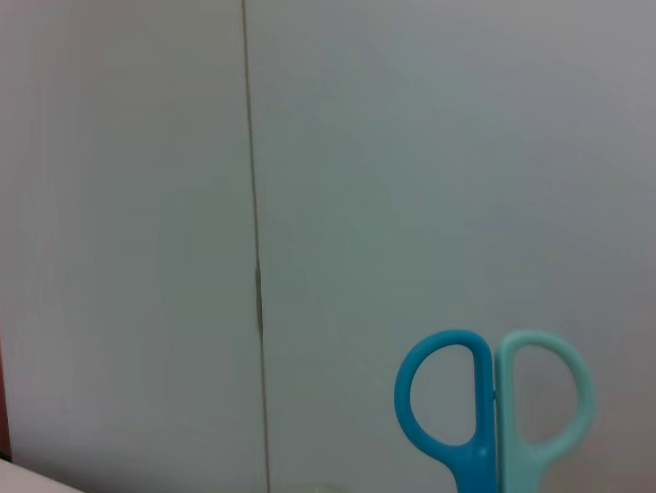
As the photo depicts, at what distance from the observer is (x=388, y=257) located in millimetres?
413

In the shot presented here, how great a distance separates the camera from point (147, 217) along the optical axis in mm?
553

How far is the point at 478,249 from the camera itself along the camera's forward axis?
0.377 metres

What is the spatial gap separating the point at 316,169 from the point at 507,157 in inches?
5.06

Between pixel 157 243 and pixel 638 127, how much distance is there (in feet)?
1.198

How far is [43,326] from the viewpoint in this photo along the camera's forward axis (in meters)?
0.679

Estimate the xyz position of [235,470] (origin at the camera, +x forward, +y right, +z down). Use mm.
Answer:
(518, -70, 169)

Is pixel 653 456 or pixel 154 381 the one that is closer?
pixel 653 456

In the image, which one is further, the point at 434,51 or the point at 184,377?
the point at 184,377

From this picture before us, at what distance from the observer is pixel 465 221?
37.9 cm

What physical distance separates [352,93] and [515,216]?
126mm

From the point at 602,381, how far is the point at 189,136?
329 millimetres

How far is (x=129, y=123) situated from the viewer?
55.4 centimetres

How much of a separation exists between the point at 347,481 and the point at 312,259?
148mm

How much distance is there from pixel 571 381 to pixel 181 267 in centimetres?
30.4

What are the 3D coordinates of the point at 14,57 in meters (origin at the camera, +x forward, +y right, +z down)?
(0.653, -0.296, -0.178)

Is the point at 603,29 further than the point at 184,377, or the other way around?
the point at 184,377

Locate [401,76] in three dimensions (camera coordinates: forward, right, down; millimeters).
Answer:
(394, 42, -98)

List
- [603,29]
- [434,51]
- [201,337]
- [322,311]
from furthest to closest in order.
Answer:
[201,337] > [322,311] > [434,51] > [603,29]

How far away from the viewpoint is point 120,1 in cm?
54.6

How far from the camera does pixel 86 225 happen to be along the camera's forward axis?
608 millimetres

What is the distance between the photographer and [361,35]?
0.407 m

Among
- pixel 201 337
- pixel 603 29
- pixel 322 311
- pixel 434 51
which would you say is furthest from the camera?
pixel 201 337
